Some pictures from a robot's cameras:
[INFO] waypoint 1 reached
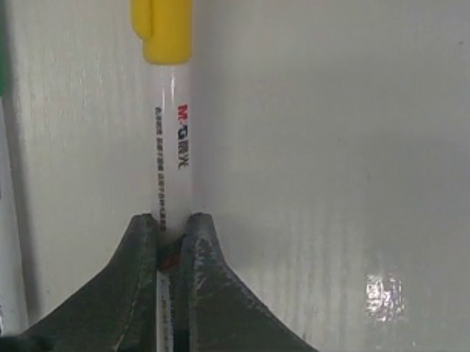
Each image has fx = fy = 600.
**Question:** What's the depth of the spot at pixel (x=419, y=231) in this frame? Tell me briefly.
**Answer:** About 17.2 centimeters from the camera.

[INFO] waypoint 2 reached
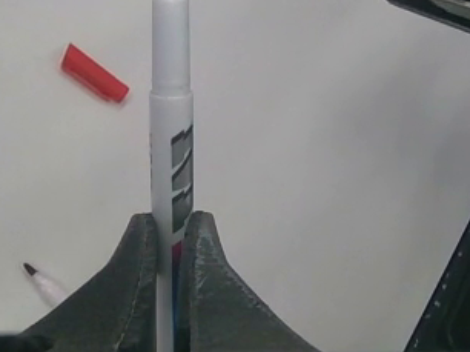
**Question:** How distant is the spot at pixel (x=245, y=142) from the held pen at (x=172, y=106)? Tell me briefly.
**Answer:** About 24.2 centimeters, straight-line.

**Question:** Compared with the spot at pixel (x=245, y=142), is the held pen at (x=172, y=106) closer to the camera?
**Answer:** yes

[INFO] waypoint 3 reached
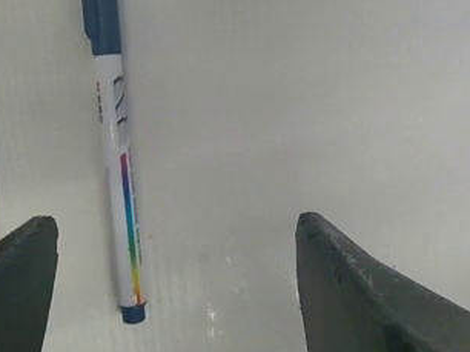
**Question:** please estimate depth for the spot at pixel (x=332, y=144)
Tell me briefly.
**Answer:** Maybe 25.5 centimeters.

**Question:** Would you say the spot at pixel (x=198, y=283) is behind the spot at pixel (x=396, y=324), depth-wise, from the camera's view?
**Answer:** yes

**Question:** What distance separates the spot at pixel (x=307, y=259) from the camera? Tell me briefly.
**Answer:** Approximately 13.5 centimeters.

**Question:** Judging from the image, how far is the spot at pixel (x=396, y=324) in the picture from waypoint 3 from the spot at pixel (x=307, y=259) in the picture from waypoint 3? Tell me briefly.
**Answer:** Just about 5.1 centimeters.

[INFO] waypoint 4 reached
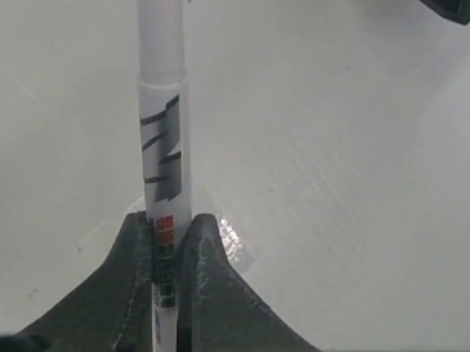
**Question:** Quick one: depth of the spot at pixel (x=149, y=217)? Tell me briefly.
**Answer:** Around 12.9 centimeters.

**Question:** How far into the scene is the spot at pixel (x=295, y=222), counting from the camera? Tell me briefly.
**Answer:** Depth: 24.6 centimeters.

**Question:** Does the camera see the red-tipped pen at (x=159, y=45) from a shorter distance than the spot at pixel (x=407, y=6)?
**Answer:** yes

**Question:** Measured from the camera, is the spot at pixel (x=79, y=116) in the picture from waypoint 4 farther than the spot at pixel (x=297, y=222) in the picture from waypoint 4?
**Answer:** no

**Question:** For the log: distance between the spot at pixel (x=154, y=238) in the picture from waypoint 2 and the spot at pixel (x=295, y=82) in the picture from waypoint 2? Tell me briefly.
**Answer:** Just about 30.3 centimeters.

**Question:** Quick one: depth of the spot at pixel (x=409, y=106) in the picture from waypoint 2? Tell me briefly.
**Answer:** It's roughly 46.6 centimeters from the lens.

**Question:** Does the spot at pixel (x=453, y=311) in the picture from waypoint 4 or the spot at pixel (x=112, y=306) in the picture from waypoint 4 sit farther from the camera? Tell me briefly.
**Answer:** The spot at pixel (x=453, y=311) in the picture from waypoint 4 is further.

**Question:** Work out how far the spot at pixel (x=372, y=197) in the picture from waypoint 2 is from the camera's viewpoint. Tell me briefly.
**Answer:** Around 41.4 centimeters.

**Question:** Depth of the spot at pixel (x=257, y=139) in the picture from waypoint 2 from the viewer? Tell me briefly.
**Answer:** Maybe 37.8 centimeters.

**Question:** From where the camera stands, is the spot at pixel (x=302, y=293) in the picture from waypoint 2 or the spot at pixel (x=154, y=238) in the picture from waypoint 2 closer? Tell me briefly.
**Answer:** Going with the spot at pixel (x=154, y=238) in the picture from waypoint 2.

